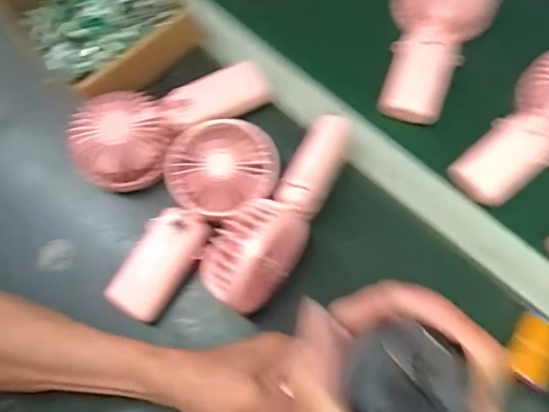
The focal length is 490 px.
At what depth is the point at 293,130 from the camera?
503mm

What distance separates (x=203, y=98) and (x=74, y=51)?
13.9cm

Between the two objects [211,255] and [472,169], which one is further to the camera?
[472,169]

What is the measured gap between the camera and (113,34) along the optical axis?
18.77 inches

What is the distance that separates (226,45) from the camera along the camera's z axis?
1.695ft

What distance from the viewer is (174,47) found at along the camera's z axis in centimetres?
48.1

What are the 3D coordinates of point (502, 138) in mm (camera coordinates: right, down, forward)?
(204, -60, 442)

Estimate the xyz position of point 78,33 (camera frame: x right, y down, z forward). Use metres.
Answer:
(-0.191, -0.168, 0.481)

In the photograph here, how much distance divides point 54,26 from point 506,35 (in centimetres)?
59.4

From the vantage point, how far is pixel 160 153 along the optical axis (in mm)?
440

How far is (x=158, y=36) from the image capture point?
1.508 ft

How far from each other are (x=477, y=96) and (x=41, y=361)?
2.296 feet

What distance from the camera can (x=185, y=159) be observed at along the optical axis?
43.0cm

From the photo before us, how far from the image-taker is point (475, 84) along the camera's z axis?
76.3cm

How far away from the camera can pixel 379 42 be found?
82.0 centimetres

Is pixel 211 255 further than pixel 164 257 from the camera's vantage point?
No

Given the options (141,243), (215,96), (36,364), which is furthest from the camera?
(215,96)

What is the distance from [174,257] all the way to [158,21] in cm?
23.4

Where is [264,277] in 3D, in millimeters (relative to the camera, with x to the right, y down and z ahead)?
(-7, 53, 371)

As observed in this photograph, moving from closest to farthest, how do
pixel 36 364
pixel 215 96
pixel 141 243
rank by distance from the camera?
pixel 36 364 → pixel 141 243 → pixel 215 96

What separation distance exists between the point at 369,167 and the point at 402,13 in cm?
18.0

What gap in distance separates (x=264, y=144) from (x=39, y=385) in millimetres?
257

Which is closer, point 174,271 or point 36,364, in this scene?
point 36,364
